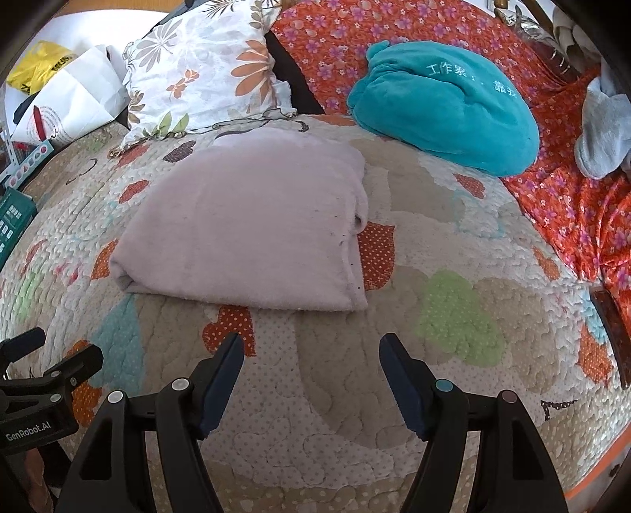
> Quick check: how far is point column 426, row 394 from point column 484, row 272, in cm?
19.4 centimetres
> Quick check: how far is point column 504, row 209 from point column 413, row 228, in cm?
19.5 centimetres
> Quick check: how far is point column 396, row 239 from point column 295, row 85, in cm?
45.9 centimetres
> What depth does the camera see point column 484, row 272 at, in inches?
7.8 inches
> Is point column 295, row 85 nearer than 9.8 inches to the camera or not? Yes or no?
no
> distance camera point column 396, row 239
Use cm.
22.3 centimetres
